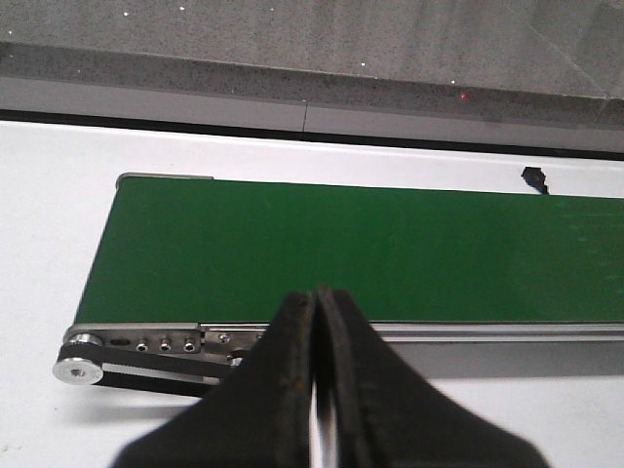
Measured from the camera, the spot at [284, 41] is 24 in away.
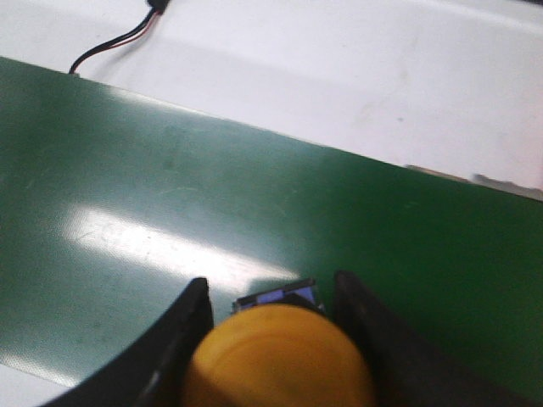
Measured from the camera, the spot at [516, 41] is 12 in away.
